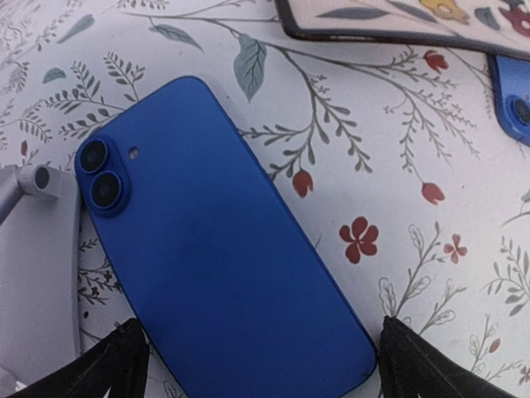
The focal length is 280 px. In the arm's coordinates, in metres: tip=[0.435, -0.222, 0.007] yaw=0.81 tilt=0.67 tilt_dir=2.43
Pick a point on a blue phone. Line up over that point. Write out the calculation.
Blue phone: pixel (236, 300)
Going straight down, the gripper lands at: (263, 338)
Gap right in the image ≈ -0.010 m
Gap up in the image ≈ 0.014 m
Image right, in the arm's axes = (cos(yaw), sin(yaw)) = (cos(0.81), sin(0.81)) = (0.689, 0.724)
Image up, in the arm's axes = (-sin(yaw), cos(yaw)) = (-0.724, 0.689)
Move = gap right × image right + gap up × image up = -0.010 × (0.689, 0.724) + 0.014 × (-0.724, 0.689) = (-0.017, 0.002) m
Goal = tip + move = (0.435, -0.222) + (-0.017, 0.002) = (0.418, -0.220) m
Distance to move = √((-0.017)² + 0.002²) = 0.017 m
Already lined up (within 0.02 m)? 0.017 < 0.02, so yes
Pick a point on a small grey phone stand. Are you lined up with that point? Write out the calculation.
Small grey phone stand: pixel (39, 195)
Going straight down, the gripper lands at: (263, 338)
Gap right in the image ≈ -0.099 m
Gap up in the image ≈ 0.052 m
Image right, in the arm's axes = (cos(yaw), sin(yaw)) = (cos(0.81), sin(0.81)) = (0.689, 0.724)
Image up, in the arm's axes = (-sin(yaw), cos(yaw)) = (-0.724, 0.689)
Move = gap right × image right + gap up × image up = -0.099 × (0.689, 0.724) + 0.052 × (-0.724, 0.689) = (-0.106, -0.036) m
Goal = tip + move = (0.435, -0.222) + (-0.106, -0.036) = (0.329, -0.258) m
Distance to move = √((-0.106)² + (-0.036)²) = 0.112 m
Lined up (within 0.02 m)? 0.112 ≥ 0.02, so no
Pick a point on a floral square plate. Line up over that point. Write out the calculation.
Floral square plate: pixel (483, 25)
Going straight down, the gripper lands at: (263, 338)
Gap right in the image ≈ 0.133 m
Gap up in the image ≈ 0.154 m
Image right, in the arm's axes = (cos(yaw), sin(yaw)) = (cos(0.81), sin(0.81)) = (0.689, 0.724)
Image up, in the arm's axes = (-sin(yaw), cos(yaw)) = (-0.724, 0.689)
Move = gap right × image right + gap up × image up = 0.133 × (0.689, 0.724) + 0.154 × (-0.724, 0.689) = (-0.020, 0.202) m
Goal = tip + move = (0.435, -0.222) + (-0.020, 0.202) = (0.415, -0.020) m
Distance to move = √((-0.020)² + 0.202²) = 0.203 m
Already lined up (within 0.02 m)? 0.203 ≥ 0.02, so no
